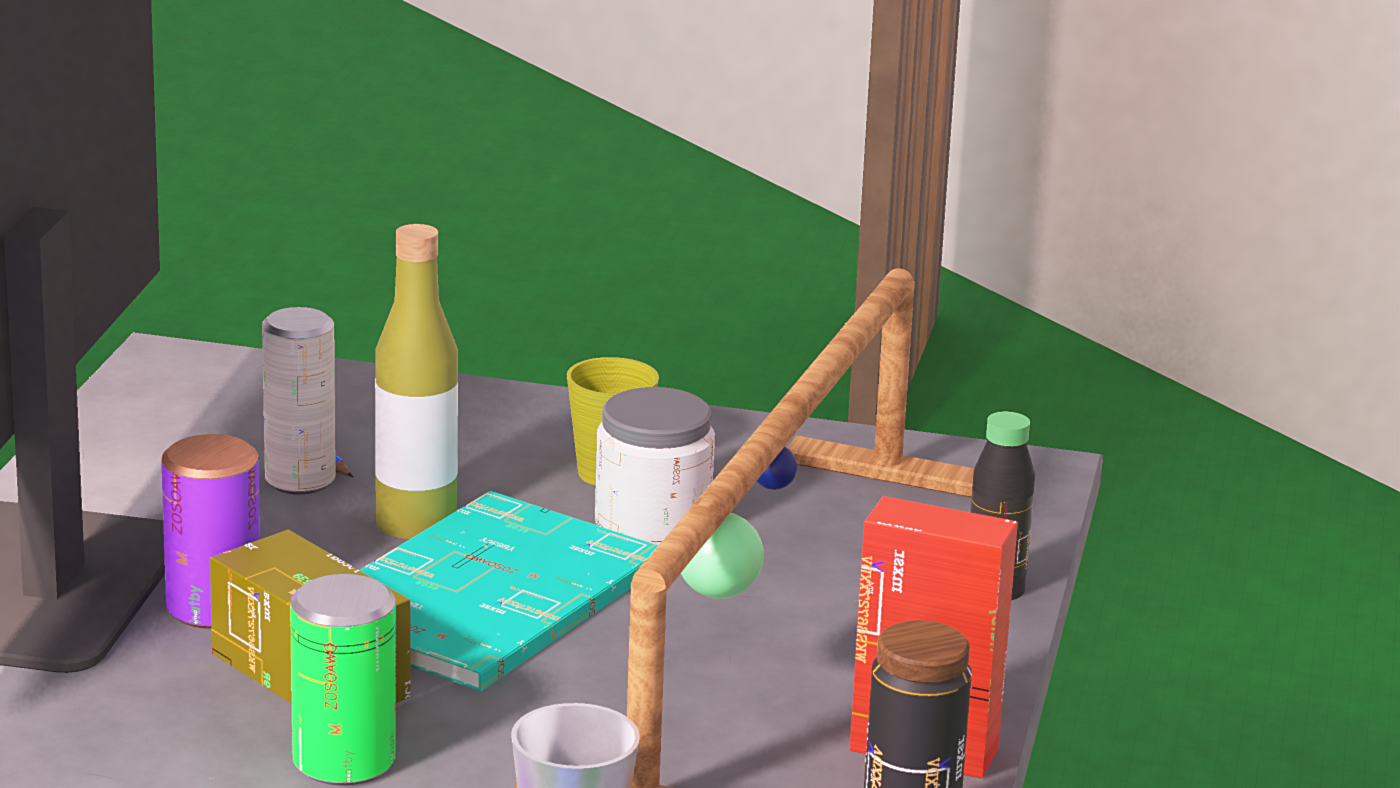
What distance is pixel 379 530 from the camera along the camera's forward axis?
8.089 feet

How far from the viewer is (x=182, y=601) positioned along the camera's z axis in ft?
7.585

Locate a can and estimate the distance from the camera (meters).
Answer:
[205, 516], 2.279 meters

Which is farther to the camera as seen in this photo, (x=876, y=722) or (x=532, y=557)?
(x=532, y=557)

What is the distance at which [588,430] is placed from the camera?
252.5 centimetres

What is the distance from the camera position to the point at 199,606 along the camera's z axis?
2308 millimetres

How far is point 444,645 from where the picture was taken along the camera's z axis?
2281 millimetres

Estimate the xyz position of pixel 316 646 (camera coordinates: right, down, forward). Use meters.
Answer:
(-0.240, 0.158, 2.094)

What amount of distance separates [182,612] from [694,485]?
384 millimetres

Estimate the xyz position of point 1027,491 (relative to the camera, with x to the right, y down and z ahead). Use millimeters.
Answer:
(232, 69, 2370)

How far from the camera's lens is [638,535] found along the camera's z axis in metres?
2.443

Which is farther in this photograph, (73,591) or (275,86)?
(275,86)

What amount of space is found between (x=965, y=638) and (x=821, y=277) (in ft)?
10.360

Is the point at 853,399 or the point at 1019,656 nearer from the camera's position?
the point at 1019,656

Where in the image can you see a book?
[503, 584]

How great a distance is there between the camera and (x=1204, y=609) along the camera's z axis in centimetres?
422.8

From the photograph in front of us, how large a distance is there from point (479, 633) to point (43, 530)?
310mm

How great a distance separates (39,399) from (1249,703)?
6.890ft

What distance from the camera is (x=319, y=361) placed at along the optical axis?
247.2 cm
